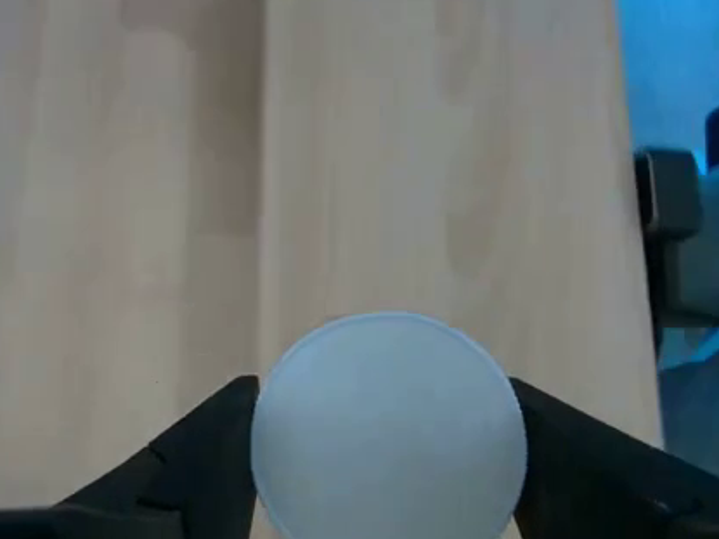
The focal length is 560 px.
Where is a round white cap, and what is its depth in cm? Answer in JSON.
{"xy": [390, 448], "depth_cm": 9.1}
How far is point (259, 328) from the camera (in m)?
0.27
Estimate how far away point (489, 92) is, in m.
0.30
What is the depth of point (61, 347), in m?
0.31
